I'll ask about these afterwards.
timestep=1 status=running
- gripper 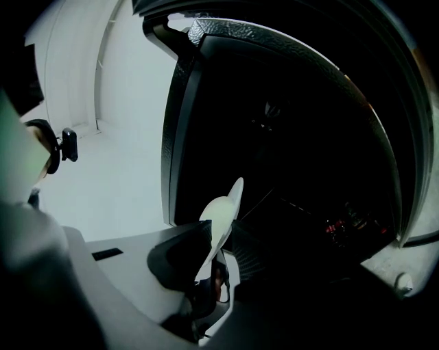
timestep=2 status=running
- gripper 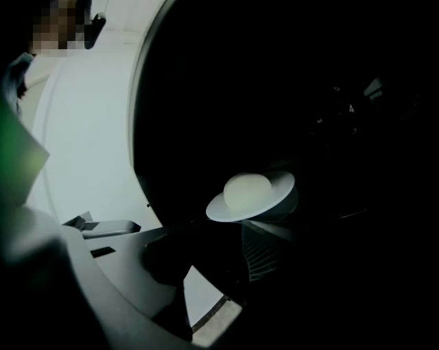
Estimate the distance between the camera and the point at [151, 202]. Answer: 6.5 inches.
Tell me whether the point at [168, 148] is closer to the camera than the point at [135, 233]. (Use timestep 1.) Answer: Yep.
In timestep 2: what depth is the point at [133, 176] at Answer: 15.5 inches.
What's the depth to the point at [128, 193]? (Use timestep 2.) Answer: 14.2 inches.
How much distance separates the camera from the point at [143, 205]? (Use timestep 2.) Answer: 15.5 inches.
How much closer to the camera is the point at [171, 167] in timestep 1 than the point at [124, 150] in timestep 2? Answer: 10.2 inches.
